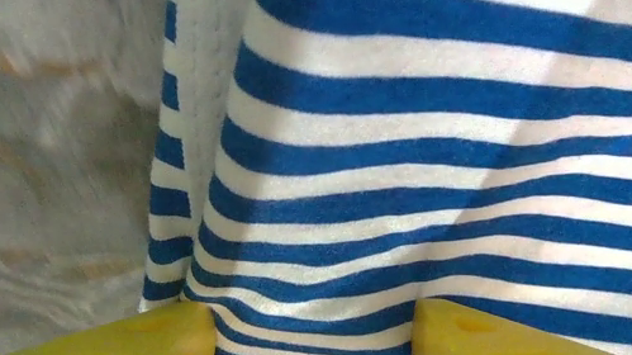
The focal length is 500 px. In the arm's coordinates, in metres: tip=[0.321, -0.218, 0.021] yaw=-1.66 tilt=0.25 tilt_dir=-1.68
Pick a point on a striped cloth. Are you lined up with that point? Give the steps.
Striped cloth: at (455, 114)
Spot straight below the gripper: (309, 327)
Gap right in the image ~ 0.019 m
Gap up in the image ~ 0.045 m
Image right, in the arm's axes = (cos(yaw), sin(yaw)) = (cos(-1.66), sin(-1.66)) = (-0.089, -0.996)
Image up, in the arm's axes = (-sin(yaw), cos(yaw)) = (0.996, -0.089)
Move = gap right * image right + gap up * image up = 0.019 * (-0.089, -0.996) + 0.045 * (0.996, -0.089) = (0.043, -0.023) m
Goal = tip + move = (0.321, -0.218) + (0.043, -0.023) = (0.364, -0.241) m
Length of the move = sqrt(0.043**2 + (-0.023)**2) = 0.049 m
Lined up (within 0.02 m)? 0.049 >= 0.02, so no
